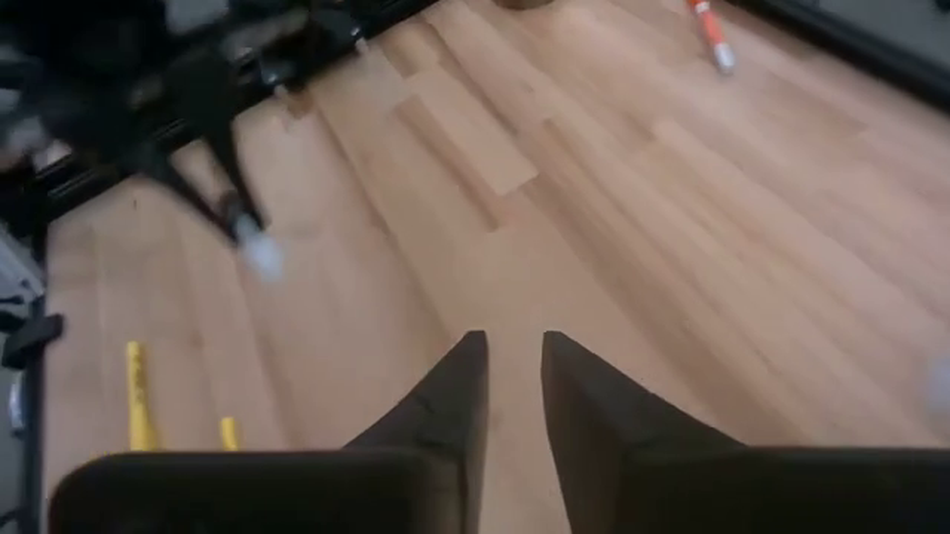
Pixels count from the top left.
To line up on the yellow highlighter at pixel 143,439, the camera view shows the gripper should go down.
To line the gripper up with the yellow highlighter at pixel 143,439, it needs to move 26.0 cm to the left.
Taken left-right from the claw, the thin yellow marker at pixel 229,424 is located 19.0 cm to the left.
Looking down the gripper's axis, the fingertips are behind the yellow highlighter at pixel 143,439 by 19.8 cm.
Per the wrist feed, pointing the jaws at the thin yellow marker at pixel 229,424 needs a move down.
Along where the gripper points, the separation between its tips and the thin yellow marker at pixel 229,424 is 19.5 cm.
